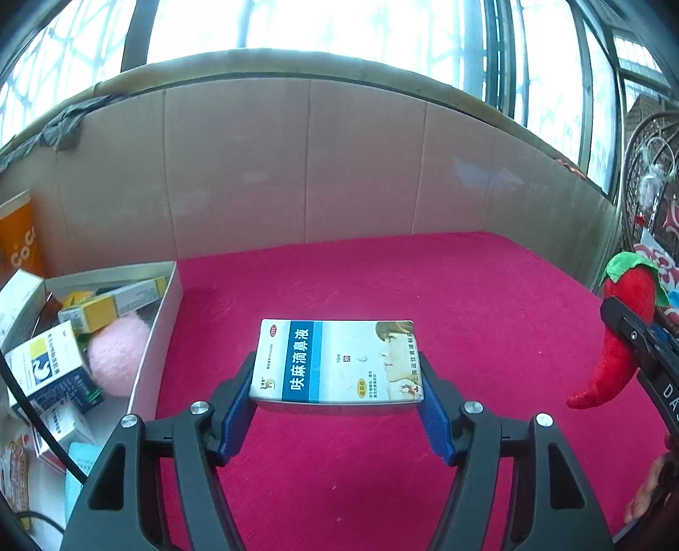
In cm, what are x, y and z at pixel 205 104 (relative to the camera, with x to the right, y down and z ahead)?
(-16.5, -23.1, 24.0)

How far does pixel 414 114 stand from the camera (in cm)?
33.7

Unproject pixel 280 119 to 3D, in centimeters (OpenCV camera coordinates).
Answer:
(-7.3, -22.1, 28.6)

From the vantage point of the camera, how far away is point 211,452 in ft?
0.197

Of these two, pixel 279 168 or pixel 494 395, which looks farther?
pixel 279 168

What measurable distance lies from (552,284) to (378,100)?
0.407 m

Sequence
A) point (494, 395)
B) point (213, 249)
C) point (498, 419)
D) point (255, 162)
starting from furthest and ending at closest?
point (213, 249)
point (255, 162)
point (494, 395)
point (498, 419)

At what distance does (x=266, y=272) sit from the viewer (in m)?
0.312

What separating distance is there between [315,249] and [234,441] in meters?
0.322

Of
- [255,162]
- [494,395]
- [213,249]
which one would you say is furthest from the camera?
[213,249]

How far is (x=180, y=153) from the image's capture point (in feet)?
0.858

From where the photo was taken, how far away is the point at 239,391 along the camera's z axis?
0.085m

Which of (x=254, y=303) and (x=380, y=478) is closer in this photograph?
(x=380, y=478)

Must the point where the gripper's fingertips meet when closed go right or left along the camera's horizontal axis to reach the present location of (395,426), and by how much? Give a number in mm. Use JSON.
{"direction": "right", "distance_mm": 39}

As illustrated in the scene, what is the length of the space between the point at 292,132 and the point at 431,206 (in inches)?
10.80

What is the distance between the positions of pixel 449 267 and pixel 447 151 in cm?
21.8

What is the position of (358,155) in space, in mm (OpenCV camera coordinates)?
(32, -194, 348)

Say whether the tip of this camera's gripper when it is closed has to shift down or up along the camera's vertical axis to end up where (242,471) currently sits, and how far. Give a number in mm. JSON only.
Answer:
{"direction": "down", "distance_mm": 73}

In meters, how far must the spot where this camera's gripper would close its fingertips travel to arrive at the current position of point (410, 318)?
0.142

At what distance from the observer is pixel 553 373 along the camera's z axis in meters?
0.181

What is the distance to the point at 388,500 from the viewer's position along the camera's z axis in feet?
0.359

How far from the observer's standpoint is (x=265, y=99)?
0.264 metres

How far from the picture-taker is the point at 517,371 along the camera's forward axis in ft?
0.619

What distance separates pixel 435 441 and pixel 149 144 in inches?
15.66

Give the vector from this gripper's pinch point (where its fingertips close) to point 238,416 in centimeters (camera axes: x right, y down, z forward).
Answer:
(-3.4, 1.0, -5.2)

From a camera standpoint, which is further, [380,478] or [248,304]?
[248,304]

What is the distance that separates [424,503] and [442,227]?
18.30 inches
